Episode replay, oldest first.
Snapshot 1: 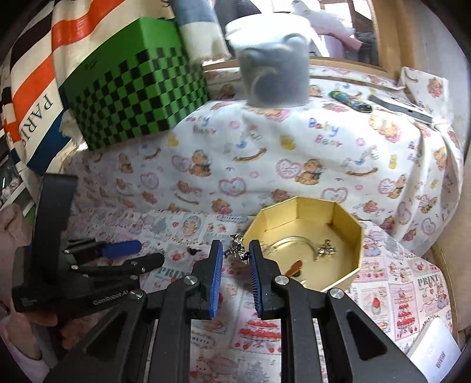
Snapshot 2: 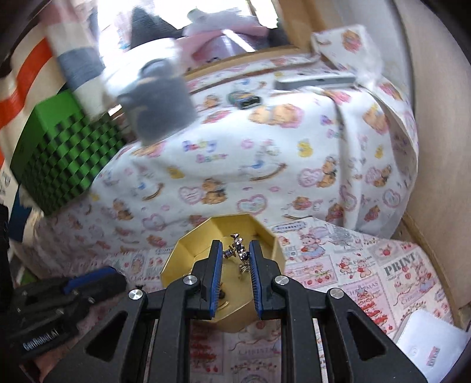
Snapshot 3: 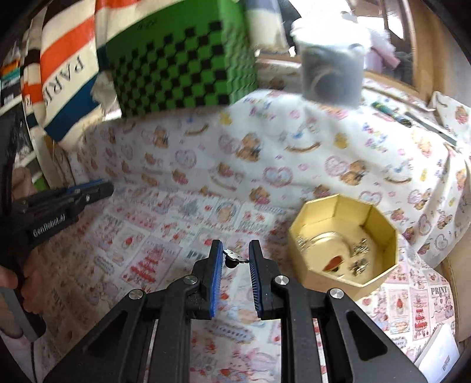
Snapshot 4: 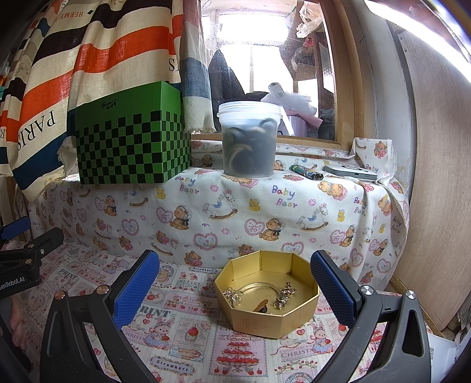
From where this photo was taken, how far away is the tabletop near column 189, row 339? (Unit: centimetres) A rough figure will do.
roughly 14 cm
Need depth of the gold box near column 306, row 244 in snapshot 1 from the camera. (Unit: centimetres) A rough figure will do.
roughly 20 cm
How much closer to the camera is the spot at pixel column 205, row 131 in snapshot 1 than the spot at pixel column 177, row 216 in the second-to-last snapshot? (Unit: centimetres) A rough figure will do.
6 cm
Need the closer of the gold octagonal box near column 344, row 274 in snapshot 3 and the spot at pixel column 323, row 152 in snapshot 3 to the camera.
the gold octagonal box near column 344, row 274 in snapshot 3
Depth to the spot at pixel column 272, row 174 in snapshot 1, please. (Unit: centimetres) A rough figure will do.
roughly 21 cm
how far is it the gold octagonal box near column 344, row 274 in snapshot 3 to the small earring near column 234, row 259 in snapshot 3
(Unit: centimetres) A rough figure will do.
roughly 12 cm
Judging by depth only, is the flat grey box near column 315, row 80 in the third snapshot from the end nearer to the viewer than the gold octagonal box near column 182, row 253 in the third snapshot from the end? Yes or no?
yes
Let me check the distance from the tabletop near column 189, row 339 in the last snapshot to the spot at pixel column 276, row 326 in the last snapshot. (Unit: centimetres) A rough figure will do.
roughly 9 cm
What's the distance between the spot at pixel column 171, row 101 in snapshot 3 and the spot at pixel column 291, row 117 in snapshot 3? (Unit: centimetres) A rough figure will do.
roughly 13 cm
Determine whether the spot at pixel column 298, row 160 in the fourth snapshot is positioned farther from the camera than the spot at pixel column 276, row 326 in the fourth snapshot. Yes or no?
yes
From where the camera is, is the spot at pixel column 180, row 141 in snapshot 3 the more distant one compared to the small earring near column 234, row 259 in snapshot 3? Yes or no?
yes
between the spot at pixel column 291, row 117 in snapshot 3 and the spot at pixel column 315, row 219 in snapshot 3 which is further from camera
the spot at pixel column 315, row 219 in snapshot 3
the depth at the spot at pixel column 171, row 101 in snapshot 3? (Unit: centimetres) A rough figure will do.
roughly 18 cm
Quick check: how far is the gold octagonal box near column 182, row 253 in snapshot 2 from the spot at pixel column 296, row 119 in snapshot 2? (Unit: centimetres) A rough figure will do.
roughly 19 cm
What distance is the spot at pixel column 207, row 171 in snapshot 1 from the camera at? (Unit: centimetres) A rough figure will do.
roughly 22 cm
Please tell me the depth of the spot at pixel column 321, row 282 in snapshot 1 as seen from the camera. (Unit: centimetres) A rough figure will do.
roughly 15 cm
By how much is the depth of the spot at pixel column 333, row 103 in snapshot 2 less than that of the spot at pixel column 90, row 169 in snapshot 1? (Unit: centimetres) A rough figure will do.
14 cm
